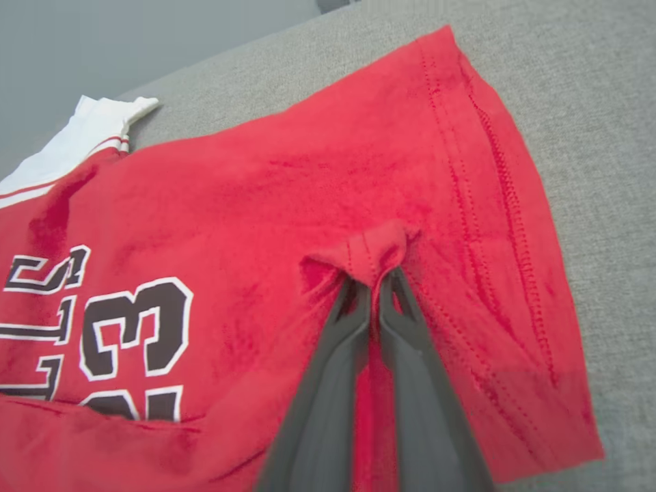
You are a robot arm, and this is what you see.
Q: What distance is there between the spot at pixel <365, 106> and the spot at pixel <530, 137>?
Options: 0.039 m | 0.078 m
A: 0.078 m
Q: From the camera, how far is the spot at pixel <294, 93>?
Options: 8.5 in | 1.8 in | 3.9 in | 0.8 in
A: 8.5 in
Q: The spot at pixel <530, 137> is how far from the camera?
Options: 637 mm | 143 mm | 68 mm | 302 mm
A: 143 mm
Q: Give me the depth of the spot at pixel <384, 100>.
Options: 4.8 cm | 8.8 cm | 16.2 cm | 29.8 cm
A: 16.2 cm
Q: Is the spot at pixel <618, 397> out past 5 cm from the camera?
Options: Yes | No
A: Yes
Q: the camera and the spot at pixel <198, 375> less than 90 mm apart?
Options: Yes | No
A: No
